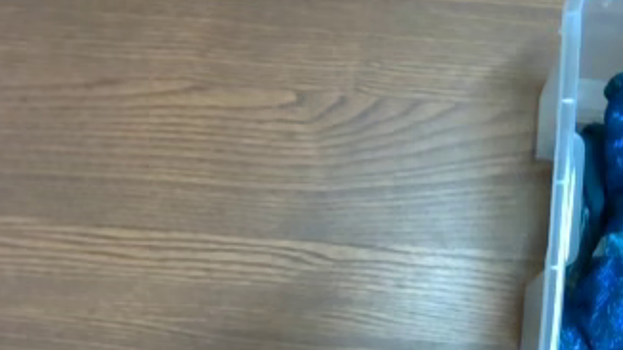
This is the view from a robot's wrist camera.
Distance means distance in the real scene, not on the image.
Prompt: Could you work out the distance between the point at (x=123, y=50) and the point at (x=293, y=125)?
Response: 15.6 cm

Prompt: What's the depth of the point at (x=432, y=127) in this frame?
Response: 50.3 cm

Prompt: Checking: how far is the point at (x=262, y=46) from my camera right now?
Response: 53.5 cm

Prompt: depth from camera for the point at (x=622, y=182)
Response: 36.4 cm

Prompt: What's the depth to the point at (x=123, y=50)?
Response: 54.8 cm

